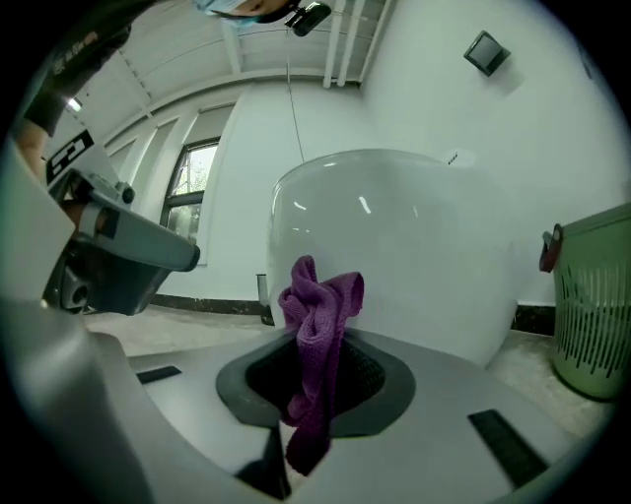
<question>Is the surface at (304, 125) or the surface at (200, 155) the nearer one?</question>
<answer>the surface at (304, 125)</answer>
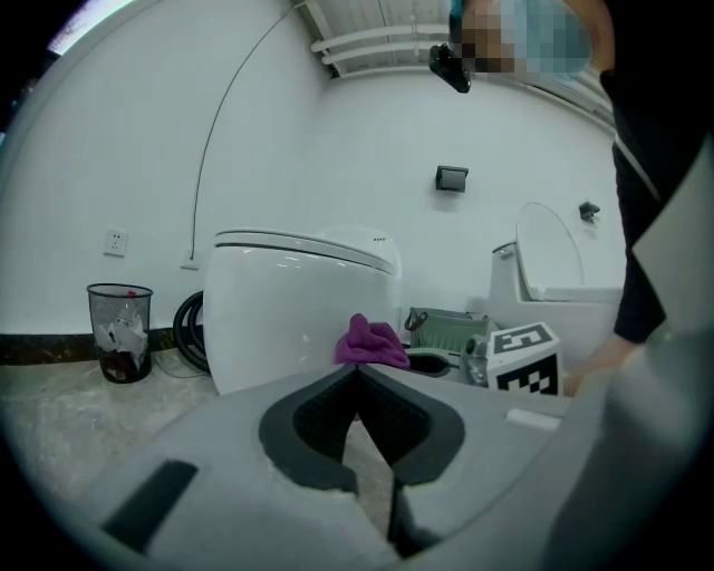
<question>Is the surface at (261, 156) or the surface at (333, 288) the nearer one?</question>
<answer>the surface at (333, 288)</answer>
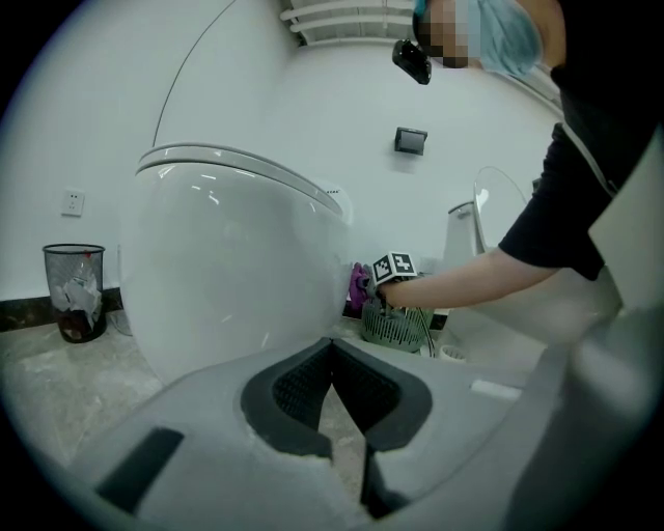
<question>Is the surface at (436, 154) or the surface at (412, 295) the nearer one?</question>
<answer>the surface at (412, 295)</answer>
